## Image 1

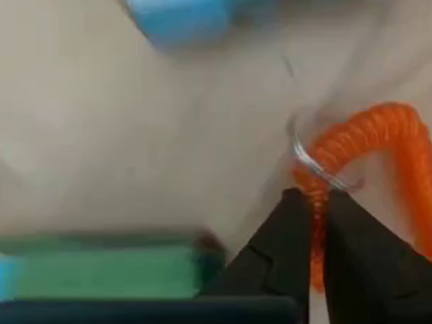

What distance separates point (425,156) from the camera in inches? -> 4.4 inches
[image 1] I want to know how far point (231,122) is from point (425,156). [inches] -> 2.0 inches
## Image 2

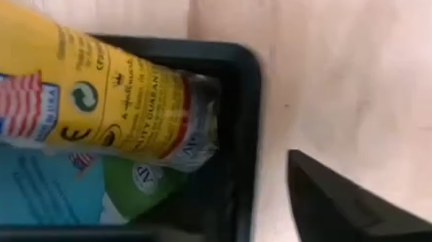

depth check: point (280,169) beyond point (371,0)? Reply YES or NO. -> YES
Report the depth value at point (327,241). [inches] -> 2.9 inches
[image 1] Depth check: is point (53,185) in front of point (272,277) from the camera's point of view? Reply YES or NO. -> NO
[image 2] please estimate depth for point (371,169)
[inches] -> 4.8 inches
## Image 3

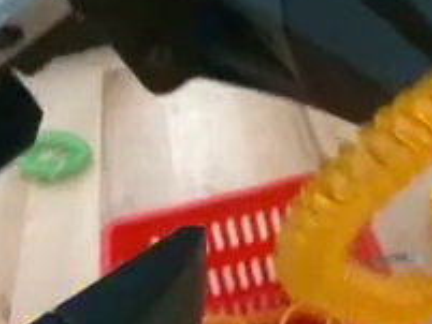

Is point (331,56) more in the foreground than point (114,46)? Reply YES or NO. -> YES
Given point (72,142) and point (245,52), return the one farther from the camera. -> point (72,142)
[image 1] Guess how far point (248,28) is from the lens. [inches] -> 4.8 inches
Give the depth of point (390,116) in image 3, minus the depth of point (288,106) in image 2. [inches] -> -1.0 inches
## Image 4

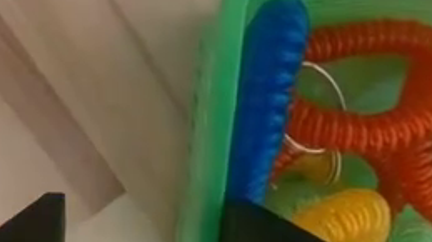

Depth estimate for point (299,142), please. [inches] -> 5.5 inches
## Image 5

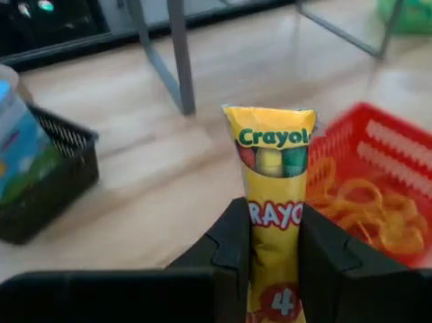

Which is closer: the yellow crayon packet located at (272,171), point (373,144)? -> the yellow crayon packet located at (272,171)
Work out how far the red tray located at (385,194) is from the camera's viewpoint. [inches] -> 9.8 inches
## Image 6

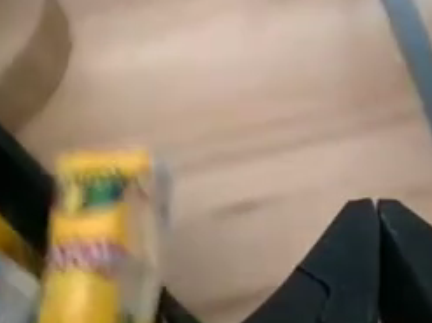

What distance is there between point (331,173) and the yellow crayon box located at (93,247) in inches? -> 5.0 inches
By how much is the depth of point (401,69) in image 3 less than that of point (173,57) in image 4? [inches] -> 2.2 inches
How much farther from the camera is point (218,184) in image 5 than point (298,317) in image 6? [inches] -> 8.6 inches
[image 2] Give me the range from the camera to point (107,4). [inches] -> 4.9 inches
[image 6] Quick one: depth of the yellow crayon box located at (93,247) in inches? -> 6.0 inches
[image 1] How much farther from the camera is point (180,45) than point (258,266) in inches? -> 2.1 inches
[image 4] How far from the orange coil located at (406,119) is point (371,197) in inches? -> 0.8 inches
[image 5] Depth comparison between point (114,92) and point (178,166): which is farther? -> point (114,92)
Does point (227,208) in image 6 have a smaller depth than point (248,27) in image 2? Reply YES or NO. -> NO
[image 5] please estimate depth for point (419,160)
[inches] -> 9.3 inches
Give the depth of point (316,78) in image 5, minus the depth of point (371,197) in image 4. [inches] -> 10.0 inches
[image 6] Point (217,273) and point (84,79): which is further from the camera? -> point (84,79)
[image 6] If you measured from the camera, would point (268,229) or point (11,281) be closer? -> point (11,281)
